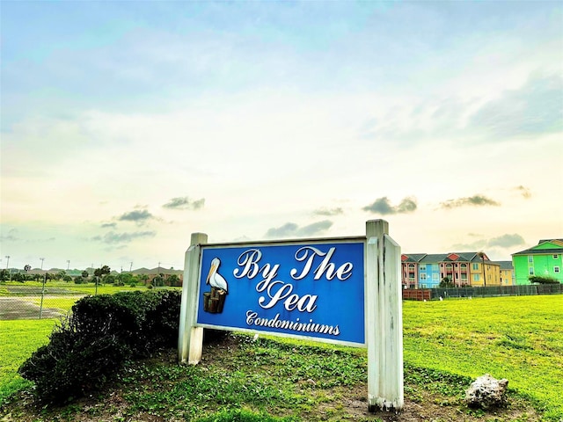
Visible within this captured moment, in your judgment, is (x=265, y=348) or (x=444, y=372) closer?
(x=444, y=372)

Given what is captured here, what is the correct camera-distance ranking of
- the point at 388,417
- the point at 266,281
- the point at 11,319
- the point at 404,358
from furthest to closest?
the point at 11,319
the point at 404,358
the point at 266,281
the point at 388,417

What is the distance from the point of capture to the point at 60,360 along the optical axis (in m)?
5.39

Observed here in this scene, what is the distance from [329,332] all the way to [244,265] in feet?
6.84

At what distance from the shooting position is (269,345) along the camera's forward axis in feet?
29.2

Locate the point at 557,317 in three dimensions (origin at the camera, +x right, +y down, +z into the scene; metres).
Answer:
(10.10, 3.91, 13.84)

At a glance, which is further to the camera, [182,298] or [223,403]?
[182,298]

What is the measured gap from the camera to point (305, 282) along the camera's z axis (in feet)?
20.3

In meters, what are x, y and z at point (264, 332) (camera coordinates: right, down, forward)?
(-0.29, 2.08, 6.45)

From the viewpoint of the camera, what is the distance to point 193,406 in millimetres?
5223

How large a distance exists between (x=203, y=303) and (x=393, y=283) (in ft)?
12.4

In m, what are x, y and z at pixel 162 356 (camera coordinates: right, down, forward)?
(-2.27, 2.78, 7.21)

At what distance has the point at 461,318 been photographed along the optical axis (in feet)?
47.0

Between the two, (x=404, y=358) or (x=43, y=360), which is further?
(x=404, y=358)

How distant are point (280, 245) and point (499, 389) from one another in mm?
3858

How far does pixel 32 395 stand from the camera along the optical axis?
5.65 metres

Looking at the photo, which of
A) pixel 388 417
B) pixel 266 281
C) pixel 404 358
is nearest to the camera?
pixel 388 417

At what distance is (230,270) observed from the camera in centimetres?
717

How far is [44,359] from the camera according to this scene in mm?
5613

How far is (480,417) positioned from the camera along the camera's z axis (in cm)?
505

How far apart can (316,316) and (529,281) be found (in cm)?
5758

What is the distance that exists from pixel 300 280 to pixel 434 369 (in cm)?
327

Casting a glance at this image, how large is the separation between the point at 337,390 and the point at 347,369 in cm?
117
